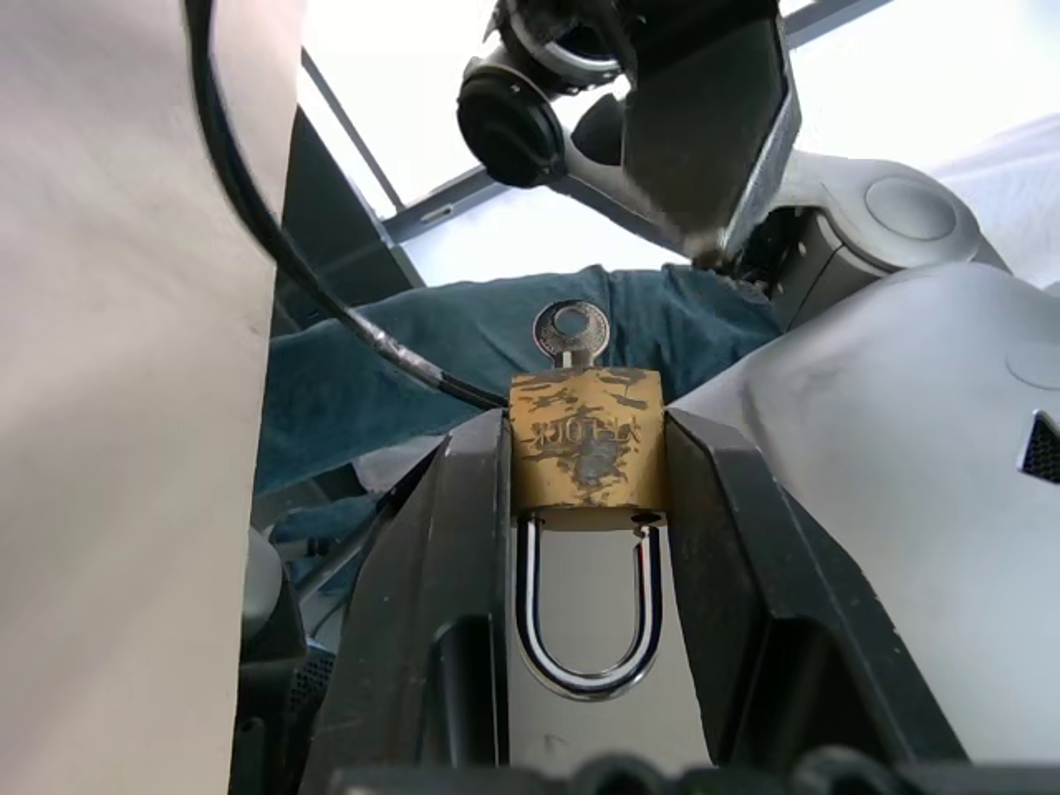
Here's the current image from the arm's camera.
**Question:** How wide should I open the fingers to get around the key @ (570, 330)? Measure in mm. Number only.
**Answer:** 12

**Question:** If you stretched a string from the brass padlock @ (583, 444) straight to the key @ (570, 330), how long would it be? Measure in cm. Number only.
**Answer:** 2.2

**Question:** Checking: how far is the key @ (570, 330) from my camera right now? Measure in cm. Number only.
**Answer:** 10.8

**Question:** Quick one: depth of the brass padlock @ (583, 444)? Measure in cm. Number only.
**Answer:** 9.5

